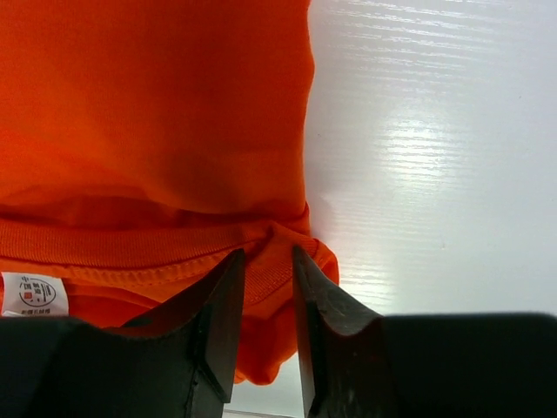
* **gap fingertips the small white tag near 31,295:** 11.0 centimetres
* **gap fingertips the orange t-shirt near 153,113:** 7.3 centimetres
